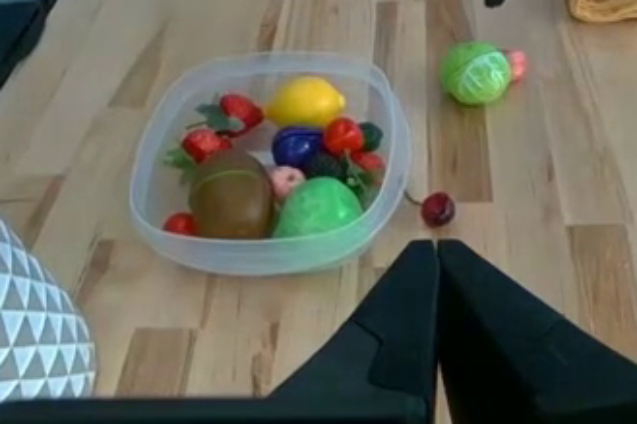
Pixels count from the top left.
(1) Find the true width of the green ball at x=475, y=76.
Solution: approx. 4.9 cm
